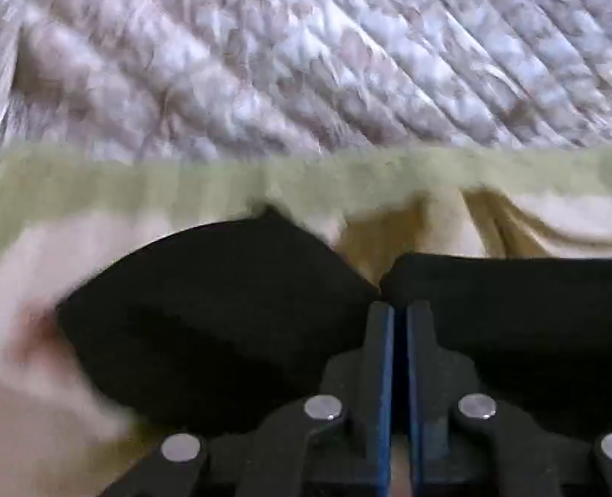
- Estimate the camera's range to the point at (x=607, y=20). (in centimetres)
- The point at (x=607, y=20) sits about 32.6 cm away.
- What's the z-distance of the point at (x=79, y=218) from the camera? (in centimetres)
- Depth: 30.8 cm.
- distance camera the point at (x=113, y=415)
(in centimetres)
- About 21.5 cm.
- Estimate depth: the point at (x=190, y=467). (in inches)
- Depth: 2.9 in.
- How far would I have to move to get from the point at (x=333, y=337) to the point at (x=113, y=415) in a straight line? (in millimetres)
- About 147 mm.
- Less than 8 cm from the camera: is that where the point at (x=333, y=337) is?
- No
